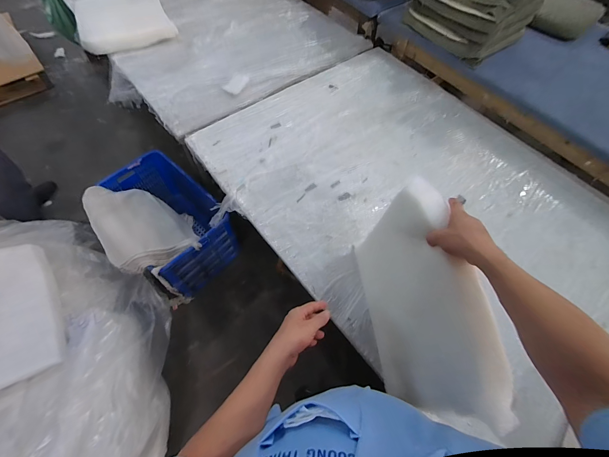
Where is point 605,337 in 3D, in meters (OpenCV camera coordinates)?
(0.361, 0.131, 0.342)

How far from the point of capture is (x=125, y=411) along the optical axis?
0.946 m

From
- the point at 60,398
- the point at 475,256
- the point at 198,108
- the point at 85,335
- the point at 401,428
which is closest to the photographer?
the point at 401,428

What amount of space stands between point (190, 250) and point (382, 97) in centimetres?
113.9

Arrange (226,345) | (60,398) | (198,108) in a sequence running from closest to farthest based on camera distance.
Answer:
1. (60,398)
2. (198,108)
3. (226,345)

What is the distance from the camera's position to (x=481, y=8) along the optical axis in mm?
1167

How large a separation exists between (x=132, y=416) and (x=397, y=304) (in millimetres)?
952

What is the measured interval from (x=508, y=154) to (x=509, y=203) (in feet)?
0.933

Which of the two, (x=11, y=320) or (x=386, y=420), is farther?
(x=11, y=320)

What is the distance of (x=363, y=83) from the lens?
55.84 inches

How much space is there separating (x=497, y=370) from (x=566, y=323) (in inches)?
6.11

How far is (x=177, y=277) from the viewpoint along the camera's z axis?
4.245 feet

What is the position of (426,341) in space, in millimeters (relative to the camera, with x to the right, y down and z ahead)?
(250, 232, 582)

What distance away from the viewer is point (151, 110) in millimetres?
1296

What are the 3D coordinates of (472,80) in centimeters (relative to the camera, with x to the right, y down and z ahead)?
(81.7, -71.8, 138.3)

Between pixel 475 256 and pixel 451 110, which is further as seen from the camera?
pixel 451 110

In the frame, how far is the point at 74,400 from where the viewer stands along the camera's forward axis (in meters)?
0.905

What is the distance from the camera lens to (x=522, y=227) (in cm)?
103.8

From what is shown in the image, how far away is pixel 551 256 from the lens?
3.283 feet

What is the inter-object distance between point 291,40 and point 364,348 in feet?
5.120

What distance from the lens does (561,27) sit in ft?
4.740

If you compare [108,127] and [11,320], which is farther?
[108,127]

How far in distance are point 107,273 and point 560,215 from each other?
6.072 feet
